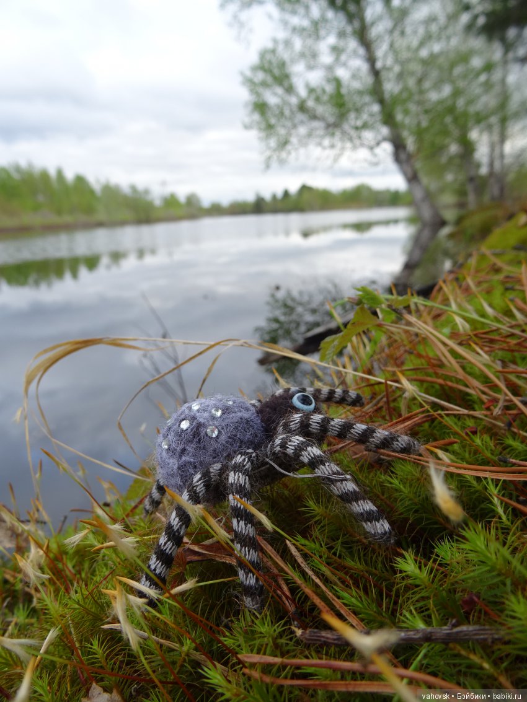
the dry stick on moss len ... 5.5 cm
